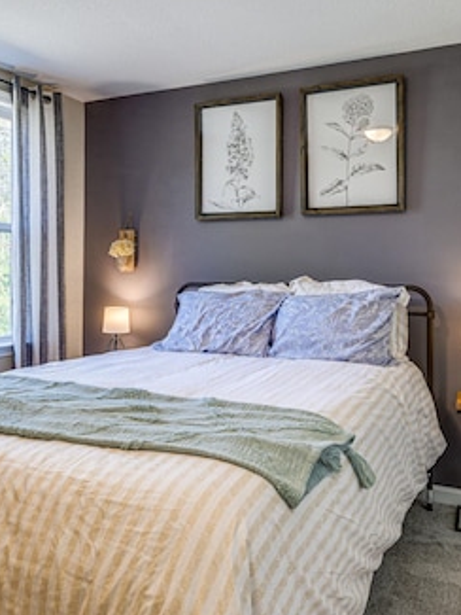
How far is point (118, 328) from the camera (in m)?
3.79
